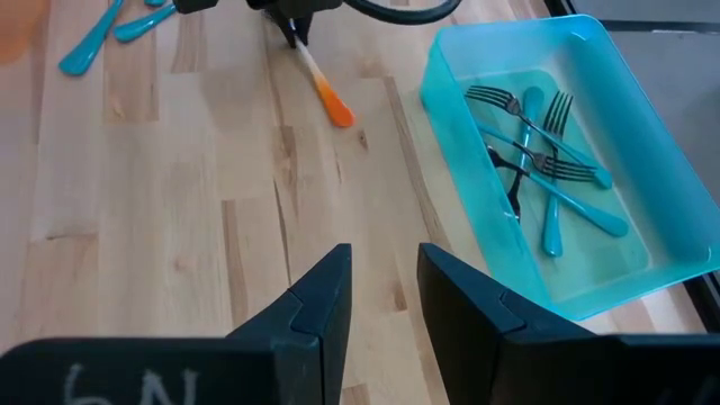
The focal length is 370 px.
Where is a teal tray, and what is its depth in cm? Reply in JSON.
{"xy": [554, 54], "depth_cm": 39.4}
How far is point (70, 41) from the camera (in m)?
0.319
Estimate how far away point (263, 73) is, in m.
0.343
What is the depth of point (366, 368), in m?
0.267
